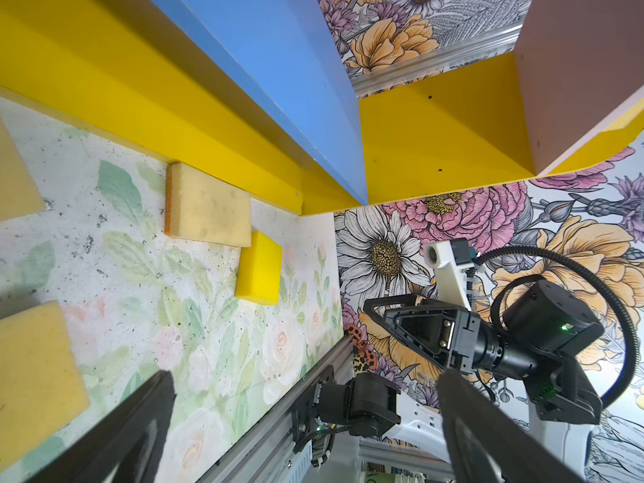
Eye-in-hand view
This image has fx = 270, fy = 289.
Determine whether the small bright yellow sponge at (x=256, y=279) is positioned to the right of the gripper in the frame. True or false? false
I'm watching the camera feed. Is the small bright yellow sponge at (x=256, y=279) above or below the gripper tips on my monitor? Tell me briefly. The small bright yellow sponge at (x=256, y=279) appears above the gripper tips in the photo.
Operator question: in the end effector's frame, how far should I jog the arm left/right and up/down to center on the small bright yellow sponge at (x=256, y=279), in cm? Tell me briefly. Move 6.3 cm left and 12.4 cm down.
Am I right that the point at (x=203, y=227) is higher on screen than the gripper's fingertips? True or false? True.
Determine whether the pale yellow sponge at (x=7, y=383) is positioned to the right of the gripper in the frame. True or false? false
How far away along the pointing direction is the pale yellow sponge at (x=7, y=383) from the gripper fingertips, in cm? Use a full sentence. For the fingertips to be even with the pale yellow sponge at (x=7, y=383), the arm must advance 3.5 cm.
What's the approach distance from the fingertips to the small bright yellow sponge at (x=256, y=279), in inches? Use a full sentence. The remaining forward travel before the fingers are even with the small bright yellow sponge at (x=256, y=279) is 9.2 in.
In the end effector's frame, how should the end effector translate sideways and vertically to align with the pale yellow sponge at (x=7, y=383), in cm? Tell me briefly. Go 15.7 cm left and 4.4 cm down.
